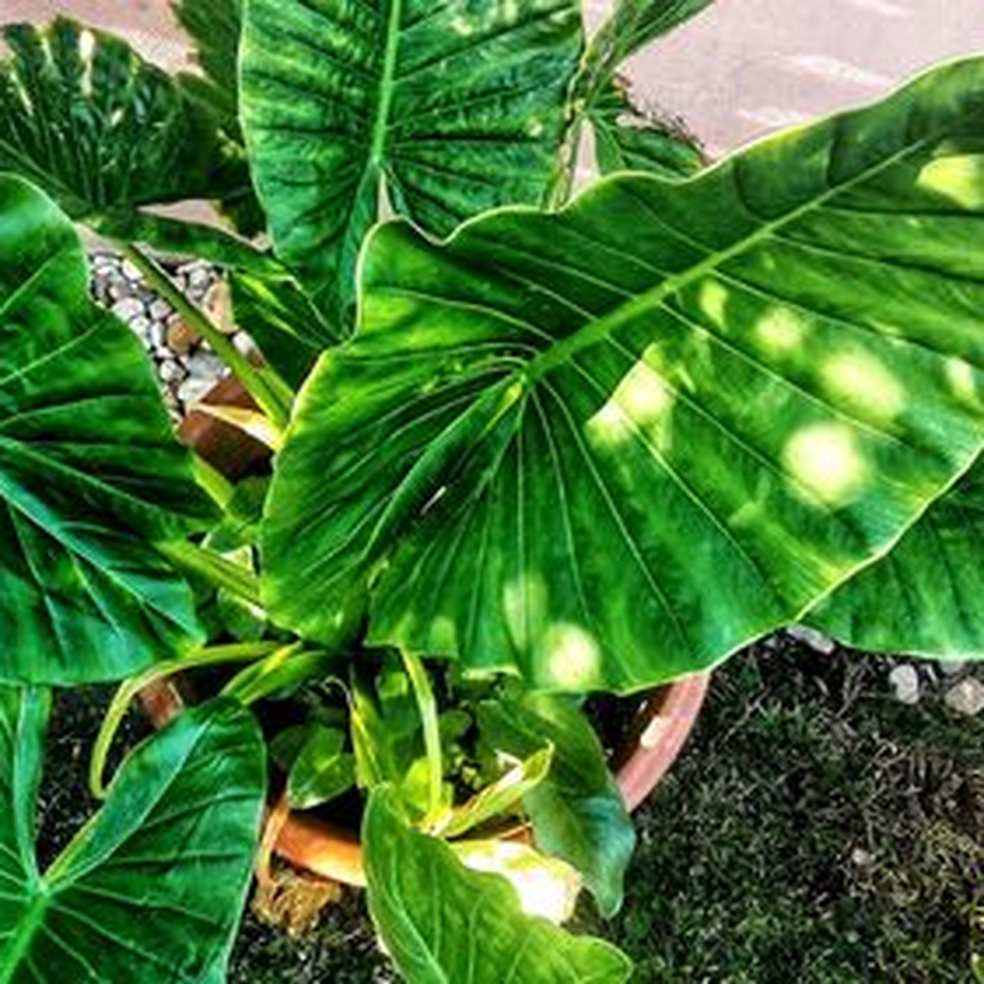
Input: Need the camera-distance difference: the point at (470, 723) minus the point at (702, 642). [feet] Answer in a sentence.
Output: The difference in camera distance, the point at (470, 723) minus the point at (702, 642), is 1.8ft.
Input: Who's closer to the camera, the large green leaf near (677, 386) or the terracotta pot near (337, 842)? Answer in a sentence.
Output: Of the large green leaf near (677, 386) and the terracotta pot near (337, 842), the shallower in depth is the large green leaf.
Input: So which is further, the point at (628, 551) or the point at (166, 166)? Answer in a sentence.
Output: Given the point at (628, 551) and the point at (166, 166), the farther one from the lens is the point at (166, 166).
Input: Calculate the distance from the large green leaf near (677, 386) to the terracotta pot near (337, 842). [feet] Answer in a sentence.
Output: From the large green leaf near (677, 386) to the terracotta pot near (337, 842) it is 2.2ft.
